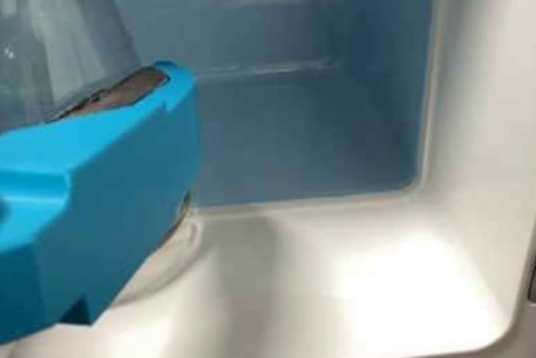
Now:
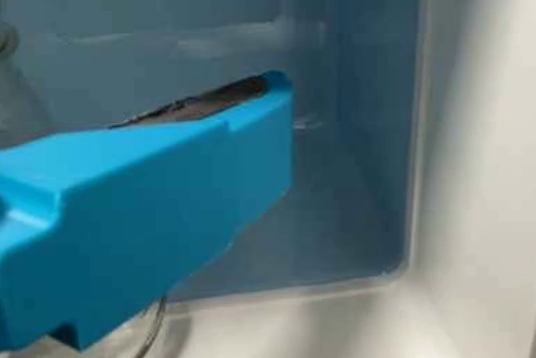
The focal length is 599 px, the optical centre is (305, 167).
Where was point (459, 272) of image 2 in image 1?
[470, 168]
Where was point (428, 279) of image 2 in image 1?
[439, 189]
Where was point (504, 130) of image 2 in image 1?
[520, 16]
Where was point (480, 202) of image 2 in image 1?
[493, 93]
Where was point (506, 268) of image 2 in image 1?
[515, 150]
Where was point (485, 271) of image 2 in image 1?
[495, 159]
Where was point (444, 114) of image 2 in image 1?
[461, 16]
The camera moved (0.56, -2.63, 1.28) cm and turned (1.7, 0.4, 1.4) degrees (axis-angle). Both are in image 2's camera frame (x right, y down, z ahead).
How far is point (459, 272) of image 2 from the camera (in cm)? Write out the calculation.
In image 1: (470, 168)
Lens distortion: small
Corrected for the turn = (470, 168) rotated by (-1.7, -0.4, -1.4) degrees = (466, 182)
Shift in y = 182 - 272 = -90 px
Pixels from centre = 182 - 167 = 15 px
Depth = (focal length · move down - pixels from centre · move ahead) / shift = (599 · (-2.63) - 15 · 1.28) / (-90) = (-1575.37 - 19.2) / (-90) = -1594.57 / (-90) = 17.7 cm
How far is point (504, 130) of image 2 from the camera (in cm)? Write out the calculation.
In image 1: (520, 16)
Lens distortion: small
Corrected for the turn = (520, 16) rotated by (-1.7, -0.4, -1.4) degrees = (510, 30)
Shift in y = 30 - 130 = -100 px
Pixels from centre = 30 - 167 = -137 px
Depth = (focal length · move down - pixels from centre · move ahead) / shift = (599 · (-2.63) - (-137) · 1.28) / (-100) = (-1575.37 - (-175.36)) / (-100) = -1400.01 / (-100) = 14.0 cm
